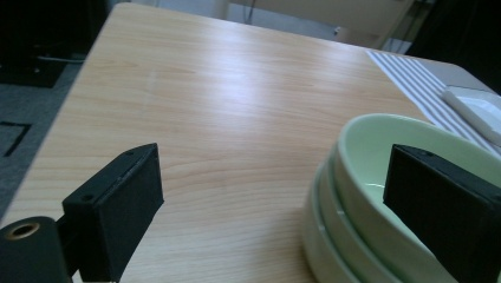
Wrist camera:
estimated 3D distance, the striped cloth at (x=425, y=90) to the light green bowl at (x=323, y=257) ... 47 centimeters.
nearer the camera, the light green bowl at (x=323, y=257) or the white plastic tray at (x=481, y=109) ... The light green bowl.
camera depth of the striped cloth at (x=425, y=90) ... 49 centimeters.
